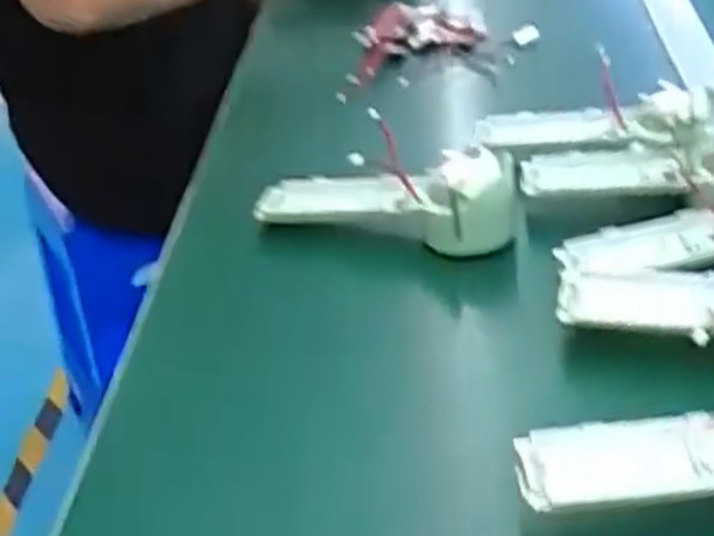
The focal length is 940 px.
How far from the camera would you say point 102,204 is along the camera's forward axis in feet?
3.82

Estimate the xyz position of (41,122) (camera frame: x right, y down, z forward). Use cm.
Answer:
(-36.8, -17.0, 113.2)

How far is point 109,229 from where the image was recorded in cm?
121.0

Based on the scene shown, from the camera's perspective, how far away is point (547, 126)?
0.68 meters

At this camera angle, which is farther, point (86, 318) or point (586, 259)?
point (86, 318)

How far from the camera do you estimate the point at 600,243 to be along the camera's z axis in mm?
563

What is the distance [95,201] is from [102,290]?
0.595 feet

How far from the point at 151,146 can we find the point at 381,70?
267mm

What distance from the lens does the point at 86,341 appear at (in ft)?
4.47

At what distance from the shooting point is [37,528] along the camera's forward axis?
1.41 meters

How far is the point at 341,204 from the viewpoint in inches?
25.36

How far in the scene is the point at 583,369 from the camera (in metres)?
0.54

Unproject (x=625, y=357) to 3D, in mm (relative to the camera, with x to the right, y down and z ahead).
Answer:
(153, 51, 522)

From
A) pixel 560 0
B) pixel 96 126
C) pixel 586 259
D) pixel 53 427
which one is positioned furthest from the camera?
pixel 53 427

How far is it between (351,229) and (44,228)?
812mm

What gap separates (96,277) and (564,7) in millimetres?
725

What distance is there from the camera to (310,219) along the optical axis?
654 mm

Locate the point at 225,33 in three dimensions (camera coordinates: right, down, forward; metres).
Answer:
(-0.104, -0.187, 0.761)

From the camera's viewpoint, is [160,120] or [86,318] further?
[86,318]

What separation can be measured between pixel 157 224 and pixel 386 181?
553 millimetres

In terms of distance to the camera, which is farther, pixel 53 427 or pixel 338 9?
pixel 53 427

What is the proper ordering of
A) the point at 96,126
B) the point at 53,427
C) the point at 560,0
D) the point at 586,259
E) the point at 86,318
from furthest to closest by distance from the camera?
the point at 53,427 > the point at 86,318 > the point at 96,126 > the point at 560,0 > the point at 586,259

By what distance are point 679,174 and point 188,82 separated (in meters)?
0.44
